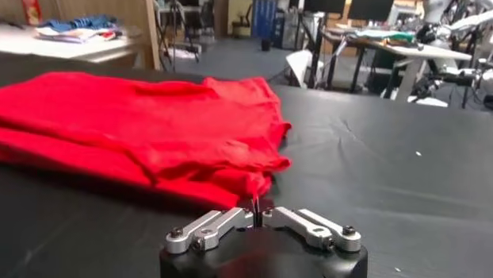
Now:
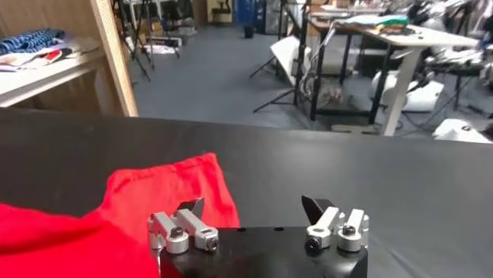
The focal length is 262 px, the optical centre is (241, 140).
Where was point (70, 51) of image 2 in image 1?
[121, 33]
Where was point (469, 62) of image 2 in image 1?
[463, 73]
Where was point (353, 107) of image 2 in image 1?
hidden
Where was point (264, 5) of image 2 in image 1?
[282, 22]
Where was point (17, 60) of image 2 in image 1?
[83, 34]
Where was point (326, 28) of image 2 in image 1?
[339, 41]
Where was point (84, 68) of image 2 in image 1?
[129, 50]
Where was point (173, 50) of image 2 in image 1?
[194, 55]
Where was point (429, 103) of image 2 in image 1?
hidden
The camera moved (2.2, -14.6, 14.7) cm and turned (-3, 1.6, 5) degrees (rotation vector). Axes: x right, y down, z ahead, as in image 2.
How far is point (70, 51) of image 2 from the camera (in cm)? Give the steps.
Match in image 1: (121, 33)
Lens distortion: small
Without the rotation = (121, 33) rotated by (3, -1.6, -5) degrees = (99, 27)
Parallax in x = 99 - 70 = 29 px
Pixels from centre = 99 - 241 = -142 px
Depth = (focal length × move right - pixels from centre × move ahead) / parallax = (262 × 2.2 - (-142) × 14.7) / 29 = (576.4 - (-2087.4)) / 29 = 2663.8 / 29 = 91.9 cm
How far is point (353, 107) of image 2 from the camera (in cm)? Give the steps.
Match in image 1: hidden, so can't triangulate
Depth ≈ 245.5 cm
